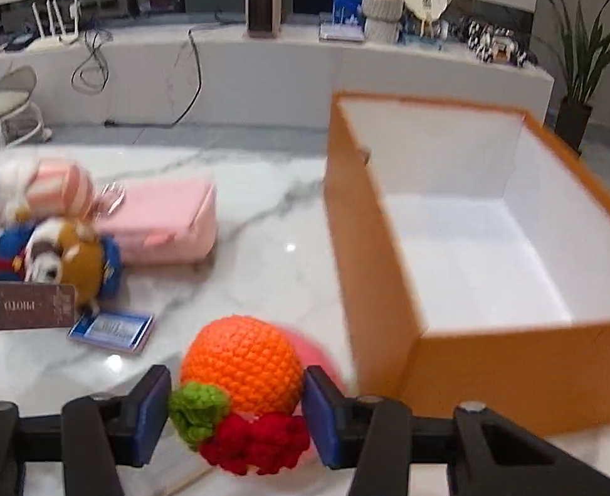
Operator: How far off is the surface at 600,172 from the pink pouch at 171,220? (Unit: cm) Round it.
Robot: Around 176 centimeters.
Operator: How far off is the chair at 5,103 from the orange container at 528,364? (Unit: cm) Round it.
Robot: Around 164 centimeters.
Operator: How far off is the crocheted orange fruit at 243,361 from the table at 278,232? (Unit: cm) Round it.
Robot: Around 33 centimeters.
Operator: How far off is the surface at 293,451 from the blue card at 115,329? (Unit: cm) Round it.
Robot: Around 25 centimeters.
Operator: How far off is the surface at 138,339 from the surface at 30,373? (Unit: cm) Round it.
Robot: Around 9 centimeters.
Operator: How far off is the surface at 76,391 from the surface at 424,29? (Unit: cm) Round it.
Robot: Around 155 centimeters.
